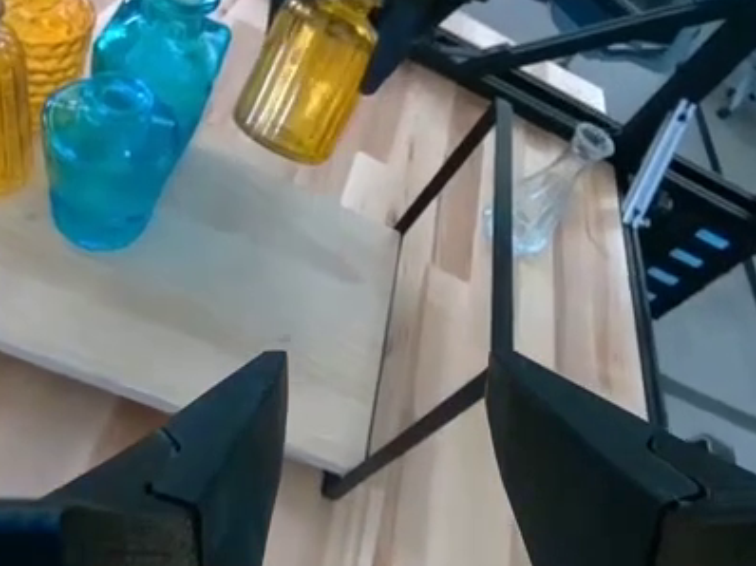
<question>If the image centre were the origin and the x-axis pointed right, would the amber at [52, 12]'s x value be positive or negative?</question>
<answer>negative</answer>
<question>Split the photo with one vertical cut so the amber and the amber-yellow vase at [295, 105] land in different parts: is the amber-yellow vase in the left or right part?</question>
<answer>right</answer>
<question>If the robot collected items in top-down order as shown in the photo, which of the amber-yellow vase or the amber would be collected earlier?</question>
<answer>the amber</answer>
